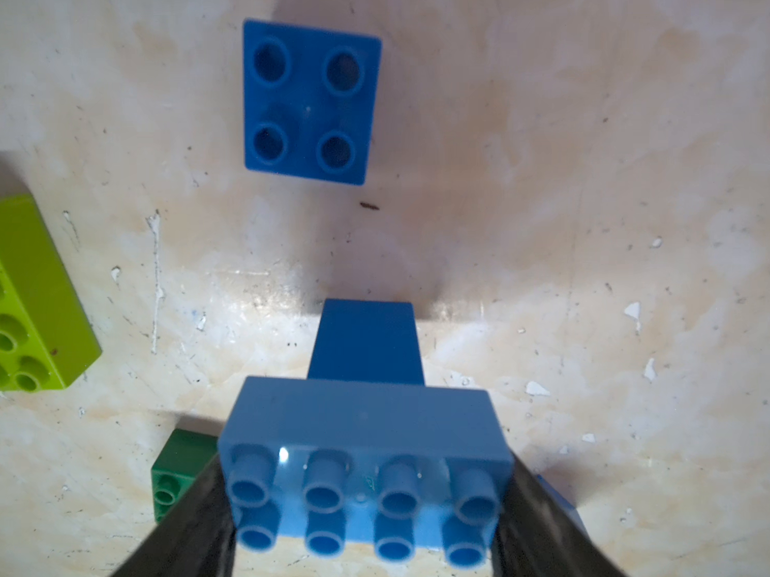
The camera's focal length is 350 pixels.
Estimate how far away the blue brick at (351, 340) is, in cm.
11.0
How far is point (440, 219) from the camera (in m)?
0.113
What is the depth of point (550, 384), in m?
0.137
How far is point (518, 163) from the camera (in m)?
0.105
